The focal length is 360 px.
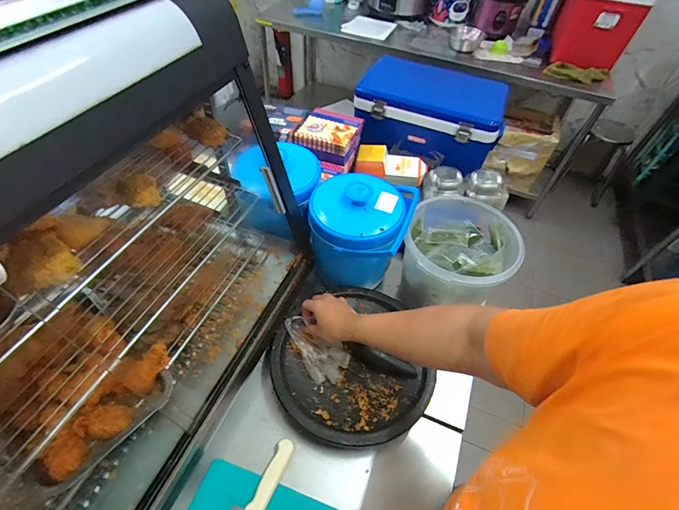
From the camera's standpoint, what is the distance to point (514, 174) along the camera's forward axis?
2110 mm

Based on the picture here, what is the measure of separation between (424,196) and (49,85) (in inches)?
38.91

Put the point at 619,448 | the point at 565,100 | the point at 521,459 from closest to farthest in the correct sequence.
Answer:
the point at 619,448 < the point at 521,459 < the point at 565,100

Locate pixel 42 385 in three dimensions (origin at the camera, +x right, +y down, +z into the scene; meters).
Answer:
(-0.449, 0.198, 0.543)

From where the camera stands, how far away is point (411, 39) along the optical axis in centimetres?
203.8

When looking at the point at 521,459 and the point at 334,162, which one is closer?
the point at 521,459

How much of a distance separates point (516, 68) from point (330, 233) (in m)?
1.687

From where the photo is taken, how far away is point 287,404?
2.296ft

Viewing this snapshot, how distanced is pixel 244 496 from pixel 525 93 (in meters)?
2.047

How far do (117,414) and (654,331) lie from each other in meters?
0.646

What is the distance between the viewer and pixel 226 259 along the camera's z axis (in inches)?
33.39

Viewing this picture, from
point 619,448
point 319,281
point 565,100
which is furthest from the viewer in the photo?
point 565,100

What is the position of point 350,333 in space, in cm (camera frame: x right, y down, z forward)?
(2.1, 14.7, 67.2)

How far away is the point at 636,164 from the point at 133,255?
267.7cm

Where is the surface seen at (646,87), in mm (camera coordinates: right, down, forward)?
(1718, -935, 2010)

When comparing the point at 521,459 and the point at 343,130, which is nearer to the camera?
the point at 521,459

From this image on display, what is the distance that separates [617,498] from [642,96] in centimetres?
264.1

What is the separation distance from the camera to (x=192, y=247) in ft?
2.800

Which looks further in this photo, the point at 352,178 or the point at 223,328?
the point at 352,178

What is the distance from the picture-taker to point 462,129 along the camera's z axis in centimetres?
115.2

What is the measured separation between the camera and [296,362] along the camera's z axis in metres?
0.772

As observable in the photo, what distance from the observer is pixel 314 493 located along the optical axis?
0.653 meters

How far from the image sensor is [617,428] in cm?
24.0
